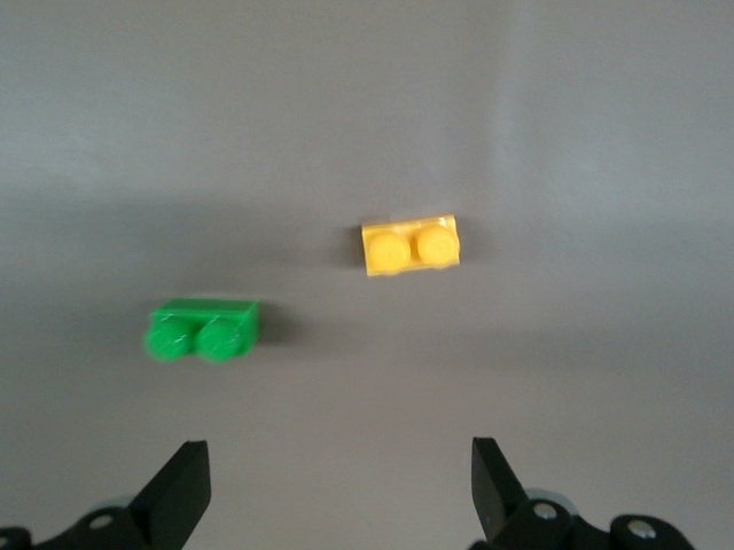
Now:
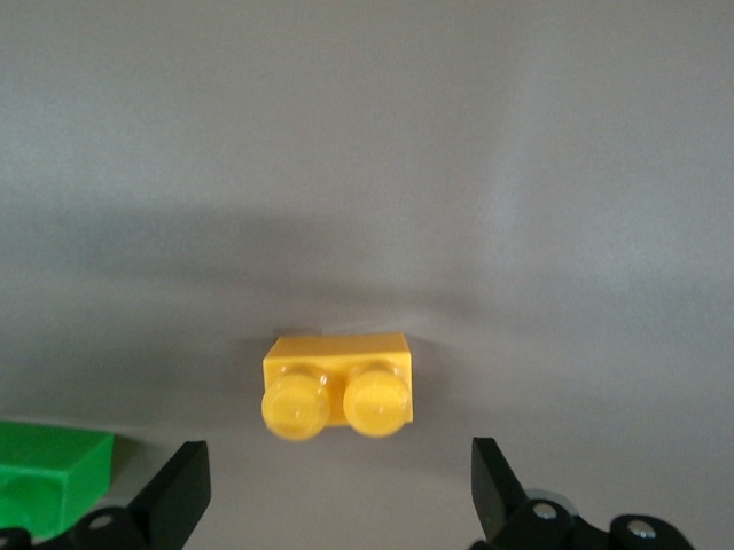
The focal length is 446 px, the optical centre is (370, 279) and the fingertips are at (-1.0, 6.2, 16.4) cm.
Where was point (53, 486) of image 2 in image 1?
[235, 324]
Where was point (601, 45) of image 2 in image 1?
out of view
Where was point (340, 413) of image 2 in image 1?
[416, 254]
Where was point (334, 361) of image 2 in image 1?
[405, 227]
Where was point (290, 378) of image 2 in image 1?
[382, 236]
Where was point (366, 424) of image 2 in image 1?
[433, 259]
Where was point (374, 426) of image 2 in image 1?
[438, 260]
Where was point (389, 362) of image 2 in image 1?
[440, 224]
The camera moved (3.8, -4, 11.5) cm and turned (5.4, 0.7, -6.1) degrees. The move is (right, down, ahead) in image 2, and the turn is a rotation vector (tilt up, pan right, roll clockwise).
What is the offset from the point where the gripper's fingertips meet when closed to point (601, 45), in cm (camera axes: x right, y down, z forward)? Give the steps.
Same point in image 1: out of view, so can't triangulate
Estimated depth ~ 21.1 cm
Right of the camera ~ 11.1 cm
Down from the camera ~ -11.3 cm
Offset = (right, down, depth) - fingertips = (11.1, -11.3, 21.1) - (-1.0, 6.2, 16.4) = (12.1, -17.5, 4.7) cm
Is that point where the fingertips would close? no
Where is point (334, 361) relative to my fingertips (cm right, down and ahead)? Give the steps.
Same point in image 1: (405, 227)
Lens distortion: small
With the camera's turn undone = (405, 227) rotated by (-5.4, -0.7, 6.1) degrees = (402, 273)
Disparity in y = 273 - 361 = -88 px
Pixels from centre = 273 - 279 = -6 px
Depth = (focal length * move down - pixels from centre * move ahead) / disparity = (446 * (-4) - (-6) * 11.5) / (-88) = (-1784 - (-69)) / (-88) = -1715 / (-88) = 19.5 cm
Right of the camera = (x - centre x) * depth / focal length = (334 - 370) * 19.5 / 446 = -1.6 cm
Down from the camera = (y - centre y) * depth / focal length = (361 - 279) * 19.5 / 446 = 3.6 cm
Offset = (right, down, depth) - fingertips = (-1.6, 3.6, 19.5) - (-1.0, 6.2, 16.4) = (-0.6, -2.6, 3.1) cm
Is that point where the fingertips would close? no
